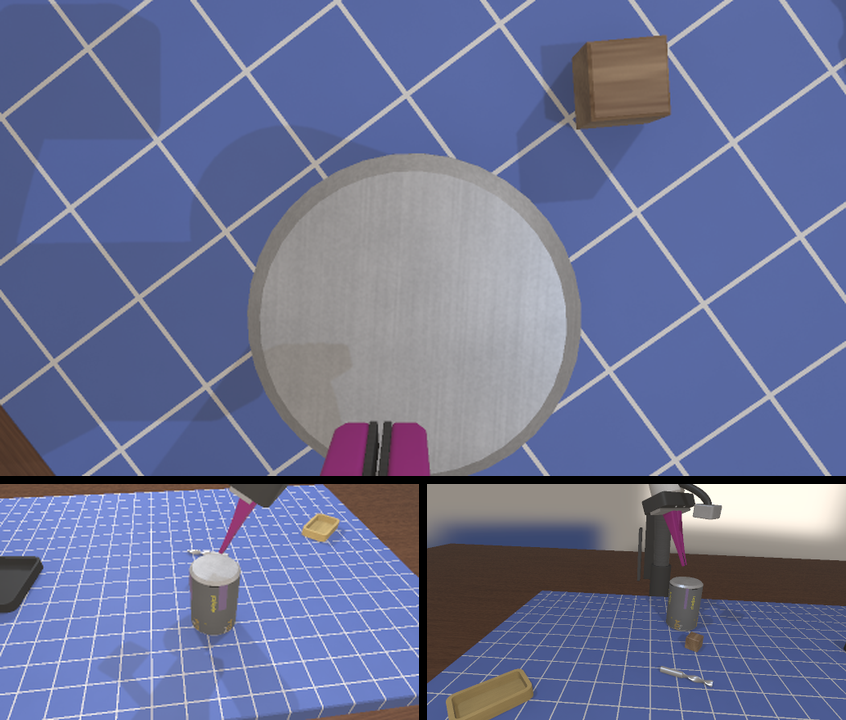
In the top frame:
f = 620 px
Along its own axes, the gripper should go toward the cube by 71 mm to the right and 31 mm up.
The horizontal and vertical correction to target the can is 5 mm to the right and 2 mm up.
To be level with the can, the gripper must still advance 35 mm.
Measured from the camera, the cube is 210 mm away.
